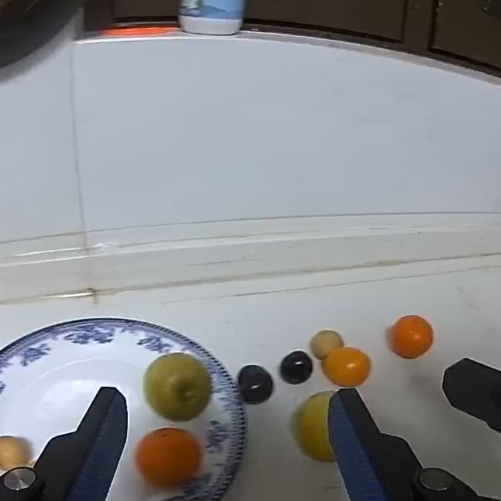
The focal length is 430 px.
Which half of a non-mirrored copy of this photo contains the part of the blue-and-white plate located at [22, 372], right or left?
left

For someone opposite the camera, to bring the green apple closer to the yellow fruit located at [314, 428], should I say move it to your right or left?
left

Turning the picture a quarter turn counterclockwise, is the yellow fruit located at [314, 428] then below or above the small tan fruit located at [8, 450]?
above

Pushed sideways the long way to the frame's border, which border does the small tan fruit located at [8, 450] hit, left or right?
right

